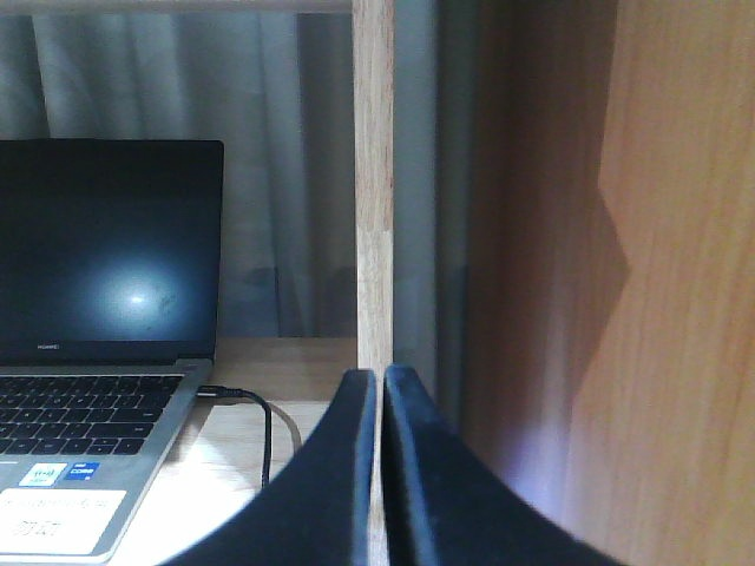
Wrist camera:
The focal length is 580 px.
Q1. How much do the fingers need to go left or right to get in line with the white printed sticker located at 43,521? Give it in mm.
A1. Left by 199 millimetres

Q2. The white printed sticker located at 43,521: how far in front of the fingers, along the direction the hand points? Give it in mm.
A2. 169 millimetres

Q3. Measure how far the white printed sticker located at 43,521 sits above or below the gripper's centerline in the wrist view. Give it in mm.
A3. Down by 199 millimetres

